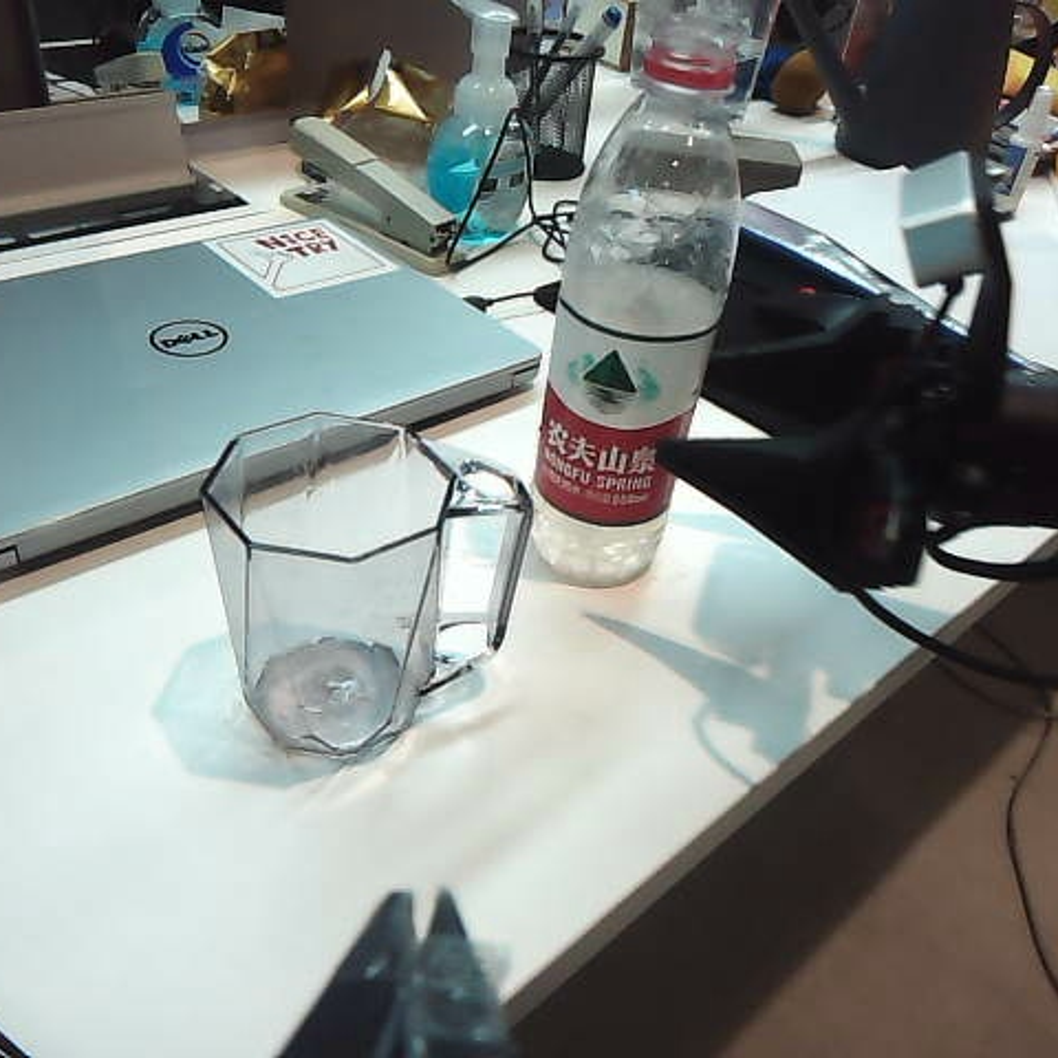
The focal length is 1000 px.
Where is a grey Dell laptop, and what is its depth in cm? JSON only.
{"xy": [45, 413], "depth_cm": 47.0}
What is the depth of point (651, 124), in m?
0.347
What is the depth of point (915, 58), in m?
0.916
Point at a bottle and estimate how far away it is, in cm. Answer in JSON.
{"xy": [653, 243], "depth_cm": 35.7}
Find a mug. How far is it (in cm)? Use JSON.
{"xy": [338, 618], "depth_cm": 31.0}
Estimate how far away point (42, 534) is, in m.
0.411
